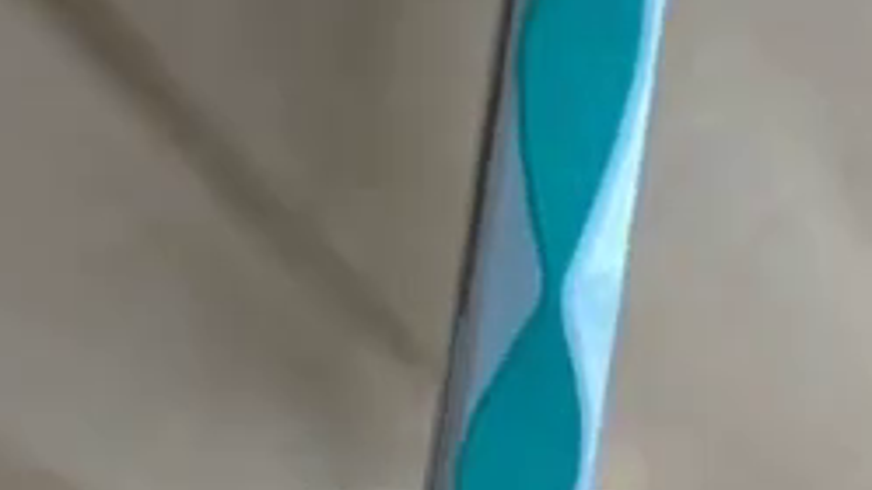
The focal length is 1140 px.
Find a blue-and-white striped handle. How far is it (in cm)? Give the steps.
Location: (520, 435)
Edges: (479, 225), (624, 248)
Size in the image = √((624 − 479)² + (248 − 225)²) = 147 px
Actual size ≈ 1.2 cm
Distance = focal length × actual size ÷ size in the image = 1140 × 1.2 ÷ 147 = 9.3 cm
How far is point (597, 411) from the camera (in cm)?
9.4
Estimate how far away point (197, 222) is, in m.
0.10
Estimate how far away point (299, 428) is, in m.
0.12
